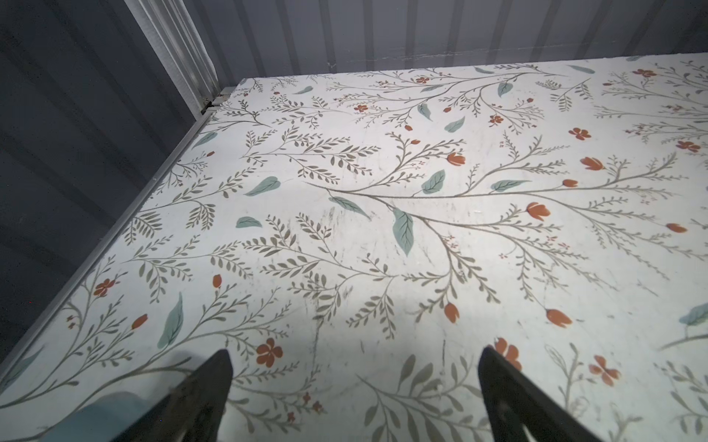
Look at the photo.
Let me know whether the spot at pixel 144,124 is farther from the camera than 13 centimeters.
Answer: Yes
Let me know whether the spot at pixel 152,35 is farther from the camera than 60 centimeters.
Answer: No
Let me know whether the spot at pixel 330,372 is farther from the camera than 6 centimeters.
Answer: Yes
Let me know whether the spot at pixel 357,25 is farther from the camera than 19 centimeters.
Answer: Yes
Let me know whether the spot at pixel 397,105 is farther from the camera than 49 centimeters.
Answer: No
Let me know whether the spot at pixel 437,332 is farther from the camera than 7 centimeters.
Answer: Yes
